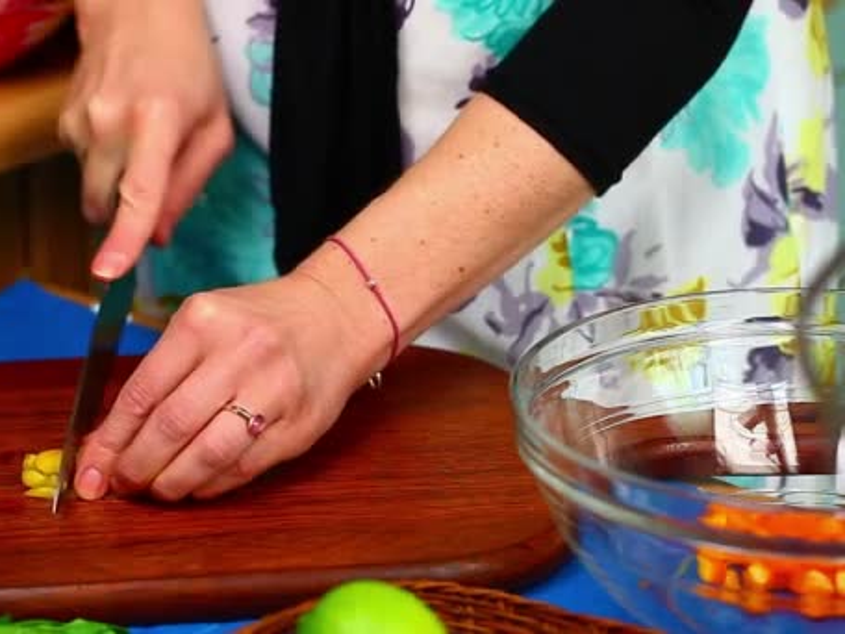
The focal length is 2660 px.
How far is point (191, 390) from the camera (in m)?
1.296
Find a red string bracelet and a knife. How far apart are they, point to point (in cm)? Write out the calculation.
Red string bracelet: pixel (378, 297), depth ≈ 133.1 cm
Knife: pixel (95, 364), depth ≈ 138.3 cm
Gap across the image ≈ 15.0 cm
Depth gap = 138.3 - 133.1 = 5.2 cm
Total distance = √(gap across the image² + depth gap²) = √(15.0² + 5.2²) = 15.9 cm
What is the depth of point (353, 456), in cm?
134.9
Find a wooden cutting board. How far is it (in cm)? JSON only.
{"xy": [191, 555], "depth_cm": 126.1}
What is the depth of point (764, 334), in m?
1.243
